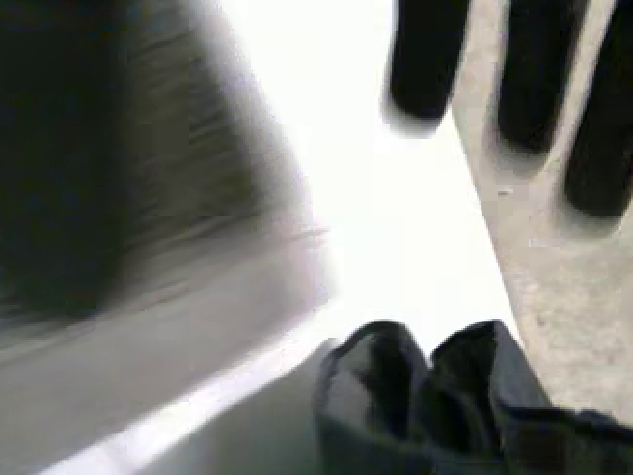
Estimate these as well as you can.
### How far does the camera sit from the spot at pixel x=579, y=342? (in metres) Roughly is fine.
0.52 meters.

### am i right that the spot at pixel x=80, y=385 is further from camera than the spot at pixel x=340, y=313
No.

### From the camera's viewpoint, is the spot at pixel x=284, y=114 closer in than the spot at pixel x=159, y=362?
No.

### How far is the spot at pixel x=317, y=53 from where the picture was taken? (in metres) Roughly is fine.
0.35 meters.

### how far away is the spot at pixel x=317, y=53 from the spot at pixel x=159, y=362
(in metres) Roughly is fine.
0.19 meters.

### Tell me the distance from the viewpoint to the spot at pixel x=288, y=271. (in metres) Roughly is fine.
0.27 meters.

